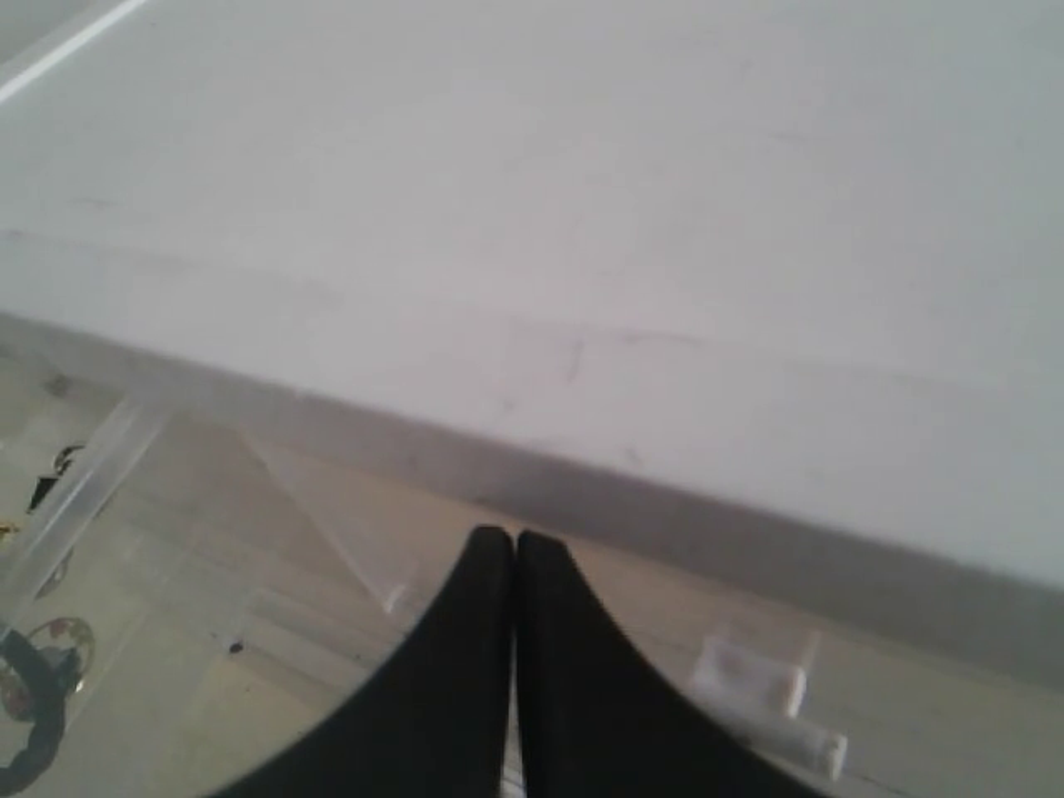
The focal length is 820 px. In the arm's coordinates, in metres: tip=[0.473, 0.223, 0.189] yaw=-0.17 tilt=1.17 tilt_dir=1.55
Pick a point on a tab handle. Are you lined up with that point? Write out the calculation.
Tab handle: at (750, 675)
Going straight down, the gripper lands at: (525, 581)
Gap right in the image ≈ 0.028 m
Gap up in the image ≈ -0.009 m
Image right, in the arm's axes = (cos(yaw), sin(yaw)) = (cos(-0.17), sin(-0.17)) = (0.986, -0.169)
Image up, in the arm's axes = (-sin(yaw), cos(yaw)) = (0.169, 0.986)
Move = gap right × image right + gap up × image up = 0.028 × (0.986, -0.169) + (-0.009) × (0.169, 0.986) = (0.026, -0.014) m
Goal = tip + move = (0.473, 0.223) + (0.026, -0.014) = (0.499, 0.209) m
Distance to move = √(0.026² + (-0.014)²) = 0.030 m
Lined up (within 0.02 m)? 0.030 ≥ 0.02, so no
